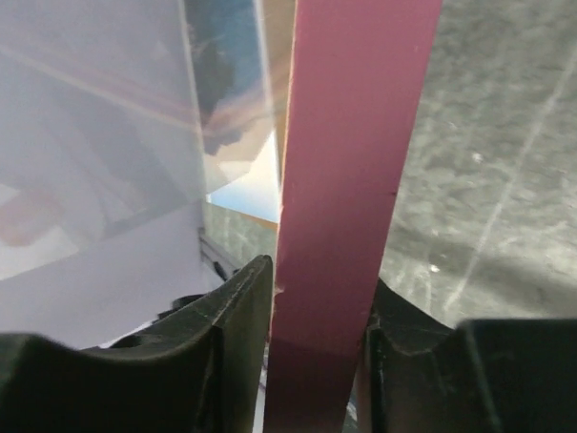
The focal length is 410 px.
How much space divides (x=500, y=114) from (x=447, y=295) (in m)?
0.138

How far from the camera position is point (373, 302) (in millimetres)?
93

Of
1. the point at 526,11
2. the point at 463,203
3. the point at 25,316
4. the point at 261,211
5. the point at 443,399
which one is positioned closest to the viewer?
the point at 443,399

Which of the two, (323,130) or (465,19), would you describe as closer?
(323,130)

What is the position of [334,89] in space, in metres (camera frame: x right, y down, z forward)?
(0.008, -0.021, 0.069)

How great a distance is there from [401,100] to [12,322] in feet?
2.776

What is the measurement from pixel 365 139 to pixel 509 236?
0.718 ft

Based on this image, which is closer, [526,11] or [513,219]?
[526,11]

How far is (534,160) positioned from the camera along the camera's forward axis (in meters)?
0.226

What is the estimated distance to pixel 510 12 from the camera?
0.726 feet

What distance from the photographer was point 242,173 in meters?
0.607

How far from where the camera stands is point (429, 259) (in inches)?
12.35

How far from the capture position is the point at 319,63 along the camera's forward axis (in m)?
0.067

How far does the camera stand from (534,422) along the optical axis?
2.8 centimetres

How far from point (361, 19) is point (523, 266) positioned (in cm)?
23.3

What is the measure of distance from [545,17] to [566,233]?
0.385 feet

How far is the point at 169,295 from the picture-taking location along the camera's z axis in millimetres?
873

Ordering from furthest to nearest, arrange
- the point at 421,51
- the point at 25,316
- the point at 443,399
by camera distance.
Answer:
the point at 25,316
the point at 421,51
the point at 443,399

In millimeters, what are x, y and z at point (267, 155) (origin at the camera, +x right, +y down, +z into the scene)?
(-25, -76, 521)

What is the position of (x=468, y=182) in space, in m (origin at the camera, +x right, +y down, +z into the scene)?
(0.122, -0.023, 0.269)

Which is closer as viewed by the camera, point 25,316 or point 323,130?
point 323,130

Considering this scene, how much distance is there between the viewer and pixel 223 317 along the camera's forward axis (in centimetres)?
8.9
